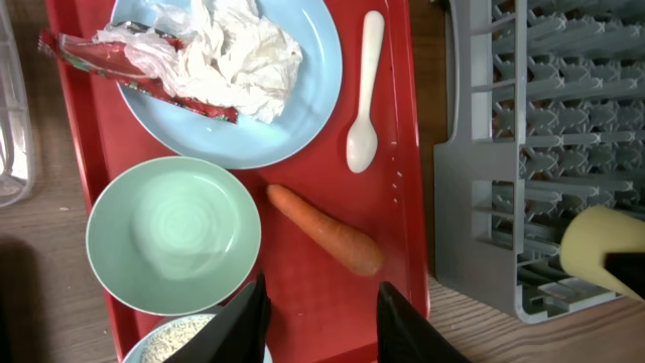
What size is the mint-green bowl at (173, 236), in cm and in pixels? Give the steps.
Physical size ≈ 12.0 cm
Edge pixels: (173, 157), (173, 315)
Apparent size = 315 - 157 = 158 px
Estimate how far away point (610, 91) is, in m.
0.393
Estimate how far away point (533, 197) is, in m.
0.365
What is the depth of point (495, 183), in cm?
30.4
